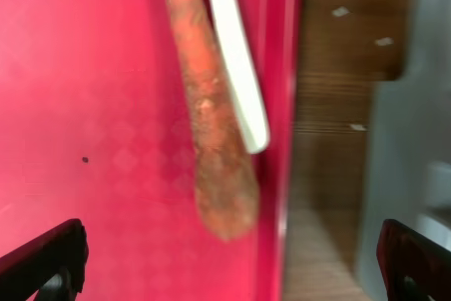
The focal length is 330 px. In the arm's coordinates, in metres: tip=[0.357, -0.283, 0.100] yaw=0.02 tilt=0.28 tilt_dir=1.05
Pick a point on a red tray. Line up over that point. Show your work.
Red tray: pixel (49, 90)
Going straight down, the gripper lands at: (212, 158)
Error right in the picture: about -0.086 m
Error up in the picture: about 0.032 m
Picture right, in the arm's axes = (cos(yaw), sin(yaw)) = (cos(0.02), sin(0.02)) = (1.000, 0.020)
Picture up, in the arm's axes = (-sin(yaw), cos(yaw)) = (-0.020, 1.000)
Move = error right * picture right + error up * picture up = -0.086 * (1.000, 0.020) + 0.032 * (-0.020, 1.000) = (-0.087, 0.030) m
Target = tip + move = (0.357, -0.283) + (-0.087, 0.030) = (0.270, -0.253) m
Length of the move = sqrt((-0.087)^2 + 0.030^2) = 0.092 m
Lined up already (within 0.02 m)? 0.092 >= 0.02, so no
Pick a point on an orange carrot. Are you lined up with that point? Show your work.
Orange carrot: pixel (226, 187)
Going straight down, the gripper lands at: (212, 158)
Error right in the picture: about 0.007 m
Error up in the picture: about -0.015 m
Picture right, in the arm's axes = (cos(yaw), sin(yaw)) = (cos(0.02), sin(0.02)) = (1.000, 0.020)
Picture up, in the arm's axes = (-sin(yaw), cos(yaw)) = (-0.020, 1.000)
Move = error right * picture right + error up * picture up = 0.007 * (1.000, 0.020) + (-0.015) * (-0.020, 1.000) = (0.007, -0.015) m
Target = tip + move = (0.357, -0.283) + (0.007, -0.015) = (0.364, -0.298) m
Length of the move = sqrt(0.007^2 + (-0.015)^2) = 0.017 m
Lined up (within 0.02 m)? 0.017 < 0.02, so yes
